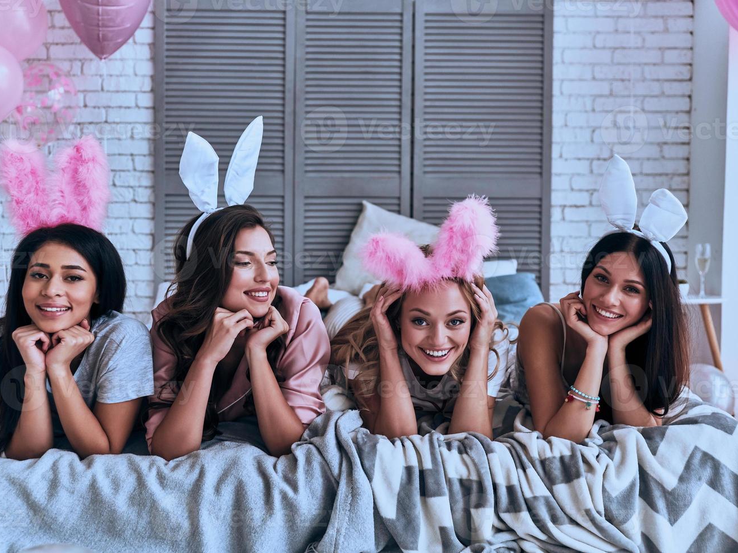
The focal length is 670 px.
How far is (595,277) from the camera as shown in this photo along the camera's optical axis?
156 cm

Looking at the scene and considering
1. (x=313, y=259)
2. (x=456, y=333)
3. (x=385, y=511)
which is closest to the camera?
(x=385, y=511)

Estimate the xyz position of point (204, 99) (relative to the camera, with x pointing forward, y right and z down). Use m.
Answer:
(3.48, -0.85, -0.92)

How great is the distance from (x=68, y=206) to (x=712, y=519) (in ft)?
4.95

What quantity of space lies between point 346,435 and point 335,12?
2.71 meters

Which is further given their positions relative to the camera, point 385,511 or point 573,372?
point 573,372

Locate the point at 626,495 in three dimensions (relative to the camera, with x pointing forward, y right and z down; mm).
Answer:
(1309, 498, 423)

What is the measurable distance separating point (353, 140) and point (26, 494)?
8.69 ft

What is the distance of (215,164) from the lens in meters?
1.57

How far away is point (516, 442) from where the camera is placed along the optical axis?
1422mm

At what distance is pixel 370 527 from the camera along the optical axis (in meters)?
1.25

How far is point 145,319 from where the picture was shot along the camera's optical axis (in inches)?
141

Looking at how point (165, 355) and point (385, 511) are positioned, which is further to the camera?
point (165, 355)

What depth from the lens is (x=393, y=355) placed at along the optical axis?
1535 mm

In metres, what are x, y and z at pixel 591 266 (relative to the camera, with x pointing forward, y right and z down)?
(1.62, 0.53, -0.03)

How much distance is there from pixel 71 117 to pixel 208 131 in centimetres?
70

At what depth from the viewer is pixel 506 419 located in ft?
5.55

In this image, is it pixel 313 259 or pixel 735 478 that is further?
pixel 313 259

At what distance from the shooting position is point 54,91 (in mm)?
3394

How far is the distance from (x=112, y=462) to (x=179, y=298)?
41 centimetres

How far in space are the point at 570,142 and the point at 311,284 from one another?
1.64 m

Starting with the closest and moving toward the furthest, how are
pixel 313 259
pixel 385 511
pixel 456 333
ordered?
pixel 385 511, pixel 456 333, pixel 313 259

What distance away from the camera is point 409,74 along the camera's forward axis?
3547 mm
